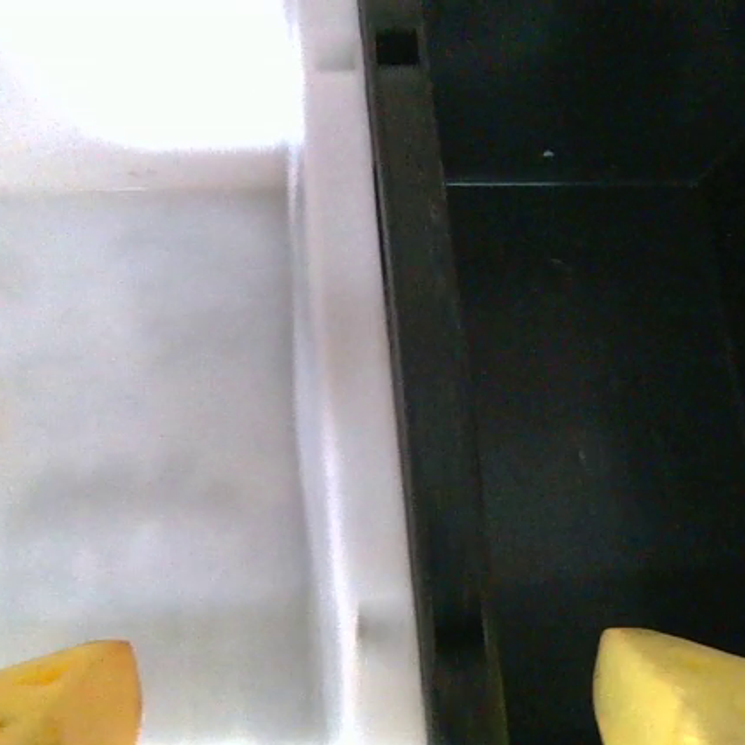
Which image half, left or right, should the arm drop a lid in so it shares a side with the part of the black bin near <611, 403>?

right

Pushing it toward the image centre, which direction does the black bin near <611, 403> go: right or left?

left

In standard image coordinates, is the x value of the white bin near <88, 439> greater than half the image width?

no

